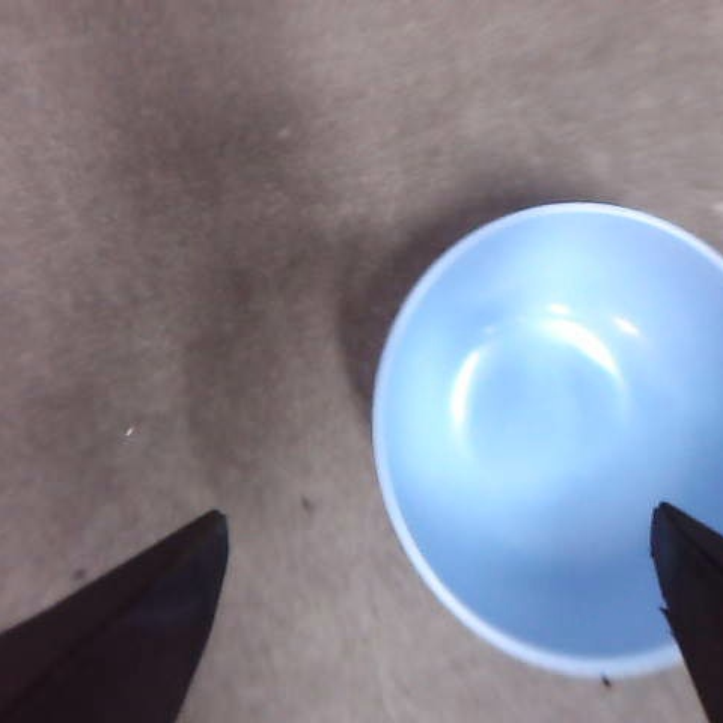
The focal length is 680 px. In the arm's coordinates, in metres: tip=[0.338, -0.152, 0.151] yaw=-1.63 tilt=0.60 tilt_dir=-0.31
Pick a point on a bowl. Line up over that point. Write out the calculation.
Bowl: at (592, 437)
Going straight down, the gripper lands at: (406, 523)
Gap right in the image ~ 0.073 m
Gap up in the image ~ 0.029 m
Image right, in the arm's axes = (cos(yaw), sin(yaw)) = (cos(-1.63), sin(-1.63)) = (-0.059, -0.998)
Image up, in the arm's axes = (-sin(yaw), cos(yaw)) = (0.998, -0.059)
Move = gap right * image right + gap up * image up = 0.073 * (-0.059, -0.998) + 0.029 * (0.998, -0.059) = (0.025, -0.075) m
New position = tip + move = (0.338, -0.152) + (0.025, -0.075) = (0.363, -0.227) m
Length of the move = sqrt(0.025**2 + (-0.075)**2) = 0.079 m
Lined up before moving (within 0.02 m)? 0.079 >= 0.02, so no
